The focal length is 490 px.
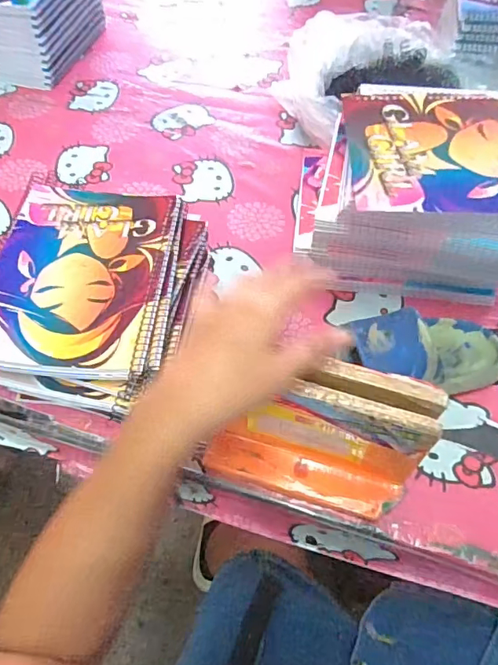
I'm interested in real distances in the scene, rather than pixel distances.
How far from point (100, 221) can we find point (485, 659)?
58.8cm

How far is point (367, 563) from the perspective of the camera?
438mm

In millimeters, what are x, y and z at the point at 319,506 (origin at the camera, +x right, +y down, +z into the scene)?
(55, 138, 397)

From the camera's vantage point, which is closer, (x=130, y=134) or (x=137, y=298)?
(x=137, y=298)

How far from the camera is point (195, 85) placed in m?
0.738

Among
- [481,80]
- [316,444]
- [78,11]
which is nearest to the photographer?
[316,444]

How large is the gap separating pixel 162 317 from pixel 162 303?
0.046 ft

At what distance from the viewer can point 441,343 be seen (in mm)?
469

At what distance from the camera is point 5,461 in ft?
4.045

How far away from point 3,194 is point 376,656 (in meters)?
0.674

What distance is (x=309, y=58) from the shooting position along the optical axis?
1.912ft

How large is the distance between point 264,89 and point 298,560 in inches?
28.11

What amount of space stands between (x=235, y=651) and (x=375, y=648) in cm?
14.9

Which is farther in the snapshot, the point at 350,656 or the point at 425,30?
the point at 425,30

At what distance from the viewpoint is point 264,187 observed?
60.5cm

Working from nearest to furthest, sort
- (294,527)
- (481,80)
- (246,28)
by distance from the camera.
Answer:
(294,527) < (481,80) < (246,28)

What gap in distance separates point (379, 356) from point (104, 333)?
0.227 m

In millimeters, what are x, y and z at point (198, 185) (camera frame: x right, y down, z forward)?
(-64, -186, 610)

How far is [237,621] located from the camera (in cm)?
51.5

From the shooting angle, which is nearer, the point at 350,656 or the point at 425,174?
the point at 425,174

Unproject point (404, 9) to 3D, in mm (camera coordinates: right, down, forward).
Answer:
(268, -557, 841)

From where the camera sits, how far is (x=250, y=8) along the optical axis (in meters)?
0.847

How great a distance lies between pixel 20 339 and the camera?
1.278 ft
